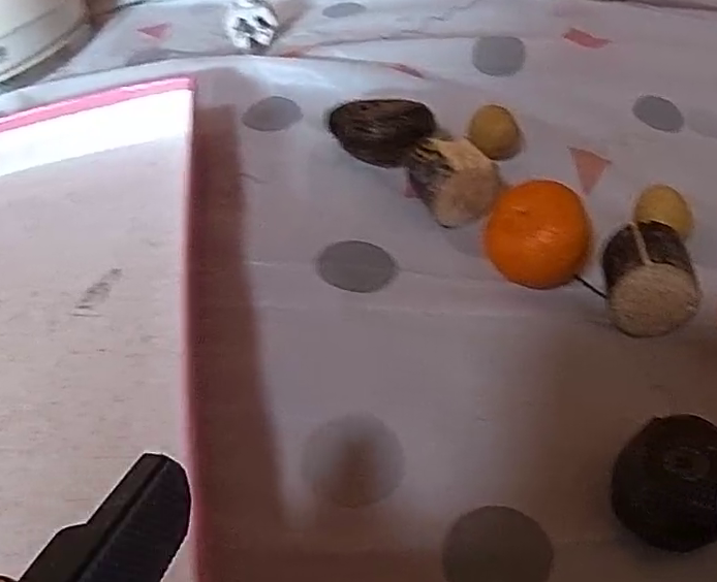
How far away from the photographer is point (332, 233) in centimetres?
25.5

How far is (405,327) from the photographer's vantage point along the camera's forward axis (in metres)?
0.22

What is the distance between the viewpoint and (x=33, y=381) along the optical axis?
0.680ft

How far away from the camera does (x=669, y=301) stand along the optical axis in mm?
204

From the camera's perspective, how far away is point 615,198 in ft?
0.90

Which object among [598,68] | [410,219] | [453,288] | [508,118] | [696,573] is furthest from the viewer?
[598,68]

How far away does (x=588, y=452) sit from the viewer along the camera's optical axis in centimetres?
18.4

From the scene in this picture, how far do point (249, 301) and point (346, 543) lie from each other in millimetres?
97

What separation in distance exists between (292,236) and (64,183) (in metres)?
0.13

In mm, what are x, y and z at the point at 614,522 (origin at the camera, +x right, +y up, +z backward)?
(73, -69, -166)

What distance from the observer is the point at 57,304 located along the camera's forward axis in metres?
0.23

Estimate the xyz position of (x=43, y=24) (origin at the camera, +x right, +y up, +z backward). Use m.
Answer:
(-0.224, 0.179, -0.373)

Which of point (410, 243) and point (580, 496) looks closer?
point (580, 496)

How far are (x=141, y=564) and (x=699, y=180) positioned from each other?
0.993 ft

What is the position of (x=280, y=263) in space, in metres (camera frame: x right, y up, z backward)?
(-0.030, 0.010, -0.242)

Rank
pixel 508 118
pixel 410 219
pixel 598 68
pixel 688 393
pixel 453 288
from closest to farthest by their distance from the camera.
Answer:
pixel 688 393
pixel 453 288
pixel 410 219
pixel 508 118
pixel 598 68

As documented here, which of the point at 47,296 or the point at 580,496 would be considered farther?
the point at 47,296

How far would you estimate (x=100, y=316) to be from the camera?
8.95 inches

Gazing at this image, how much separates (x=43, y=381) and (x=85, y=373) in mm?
17

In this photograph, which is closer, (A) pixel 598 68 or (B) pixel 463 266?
(B) pixel 463 266

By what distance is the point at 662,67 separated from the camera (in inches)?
13.13

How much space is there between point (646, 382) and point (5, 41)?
422mm

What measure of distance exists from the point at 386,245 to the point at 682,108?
0.21 m
